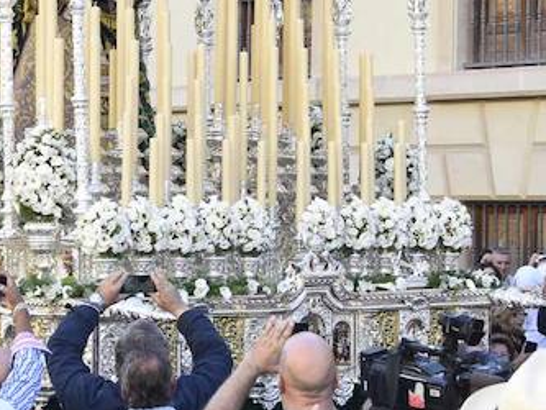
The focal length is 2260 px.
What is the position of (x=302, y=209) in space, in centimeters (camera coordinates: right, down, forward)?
(16, 2, 1234)

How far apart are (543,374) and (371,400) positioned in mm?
2416

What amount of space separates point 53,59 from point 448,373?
6.11 meters

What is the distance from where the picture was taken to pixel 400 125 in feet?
42.8

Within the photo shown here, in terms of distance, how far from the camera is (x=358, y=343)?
39.7 ft

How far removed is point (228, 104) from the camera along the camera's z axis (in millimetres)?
12909

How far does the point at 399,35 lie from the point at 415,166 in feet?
18.0

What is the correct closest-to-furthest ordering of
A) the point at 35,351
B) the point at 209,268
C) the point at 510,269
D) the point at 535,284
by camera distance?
the point at 35,351, the point at 209,268, the point at 535,284, the point at 510,269

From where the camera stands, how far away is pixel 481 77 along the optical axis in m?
18.2

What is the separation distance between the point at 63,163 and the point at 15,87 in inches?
76.9

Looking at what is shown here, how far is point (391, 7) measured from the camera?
62.4 feet

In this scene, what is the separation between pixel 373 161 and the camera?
13.0 m

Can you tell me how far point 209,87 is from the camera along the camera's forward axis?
45.3 feet

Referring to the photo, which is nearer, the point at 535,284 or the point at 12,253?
the point at 12,253

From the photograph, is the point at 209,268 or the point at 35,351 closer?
the point at 35,351

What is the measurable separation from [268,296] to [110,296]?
10.9ft

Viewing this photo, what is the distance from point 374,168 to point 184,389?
20.9 feet

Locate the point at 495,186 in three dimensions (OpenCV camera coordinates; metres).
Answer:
(1.81, -0.15, 18.39)

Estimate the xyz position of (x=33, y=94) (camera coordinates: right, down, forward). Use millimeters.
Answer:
(-1469, -679, 13890)

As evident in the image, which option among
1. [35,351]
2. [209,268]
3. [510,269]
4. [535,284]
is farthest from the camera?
[510,269]

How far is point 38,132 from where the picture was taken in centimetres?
1211

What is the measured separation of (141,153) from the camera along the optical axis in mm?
13504

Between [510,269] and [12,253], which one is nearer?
[12,253]
